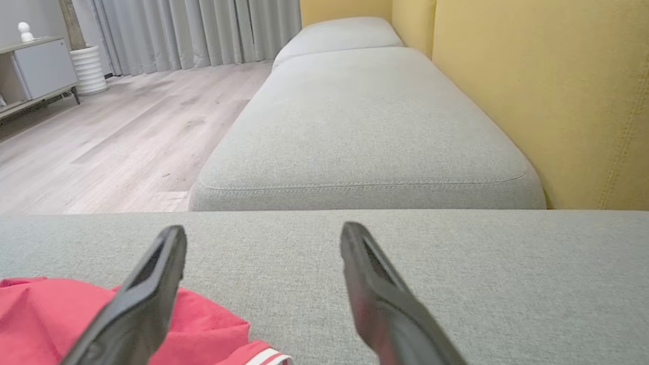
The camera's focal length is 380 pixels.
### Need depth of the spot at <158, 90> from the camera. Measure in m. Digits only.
2.905

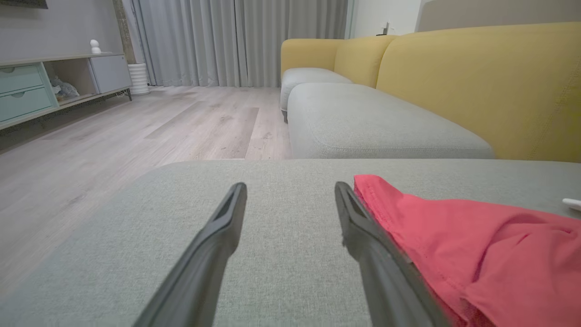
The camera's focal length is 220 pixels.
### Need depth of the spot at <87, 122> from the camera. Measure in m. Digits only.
1.783

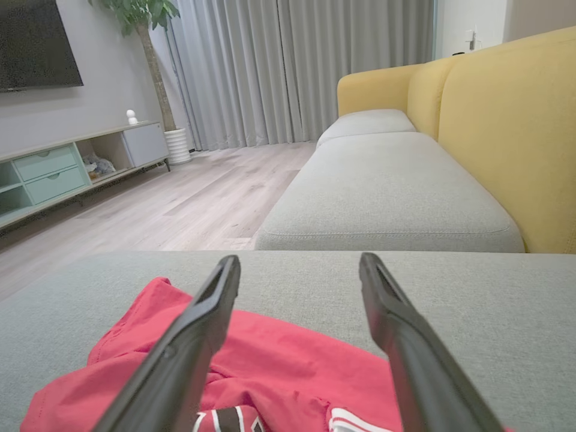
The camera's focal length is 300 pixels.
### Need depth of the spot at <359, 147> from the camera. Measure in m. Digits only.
1.248

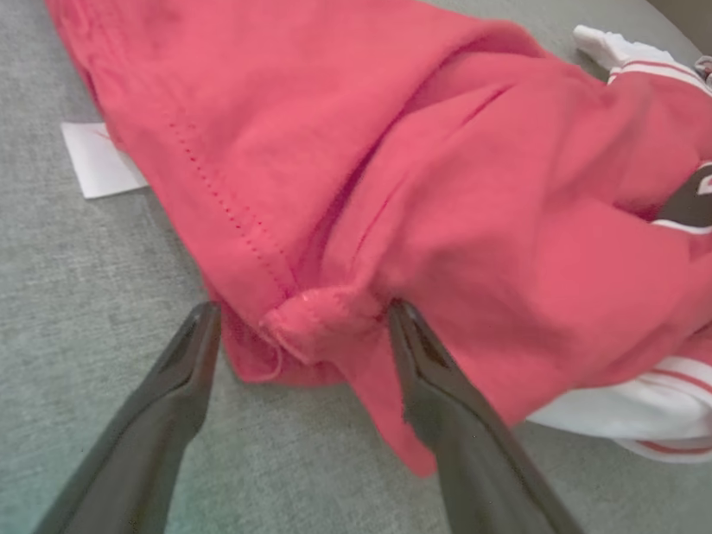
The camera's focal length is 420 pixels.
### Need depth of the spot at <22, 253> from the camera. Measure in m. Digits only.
0.098

